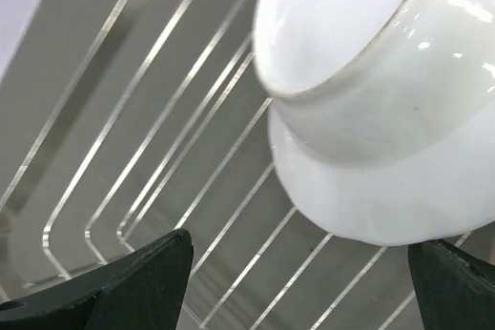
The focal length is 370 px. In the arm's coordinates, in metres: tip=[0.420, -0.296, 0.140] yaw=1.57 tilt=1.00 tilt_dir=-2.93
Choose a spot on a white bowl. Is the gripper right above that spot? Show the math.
White bowl: at (431, 84)
Where the gripper would land: (353, 231)
Gap right in the image ≈ 0.051 m
Gap up in the image ≈ 0.044 m
Image right, in the arm's axes = (cos(yaw), sin(yaw)) = (cos(1.57), sin(1.57)) = (0.001, 1.000)
Image up, in the arm's axes = (-sin(yaw), cos(yaw)) = (-1.000, 0.001)
Move = gap right × image right + gap up × image up = 0.051 × (0.001, 1.000) + 0.044 × (-1.000, 0.001) = (-0.044, 0.051) m
Target = tip + move = (0.420, -0.296) + (-0.044, 0.051) = (0.376, -0.245) m
Length of the move = √((-0.044)² + 0.051²) = 0.067 m
Lined up (within 0.02 m)? 0.067 ≥ 0.02, so no
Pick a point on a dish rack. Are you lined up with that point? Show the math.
Dish rack: at (126, 121)
Where the gripper would land: (353, 231)
Gap right in the image ≈ -0.194 m
Gap up in the image ≈ 0.094 m
Image right, in the arm's axes = (cos(yaw), sin(yaw)) = (cos(1.57), sin(1.57)) = (0.001, 1.000)
Image up, in the arm's axes = (-sin(yaw), cos(yaw)) = (-1.000, 0.001)
Move = gap right × image right + gap up × image up = -0.194 × (0.001, 1.000) + 0.094 × (-1.000, 0.001) = (-0.094, -0.194) m
Target = tip + move = (0.420, -0.296) + (-0.094, -0.194) = (0.326, -0.490) m
Length of the move = √((-0.094)² + (-0.194)²) = 0.216 m
Lined up (within 0.02 m)? 0.216 ≥ 0.02, so no
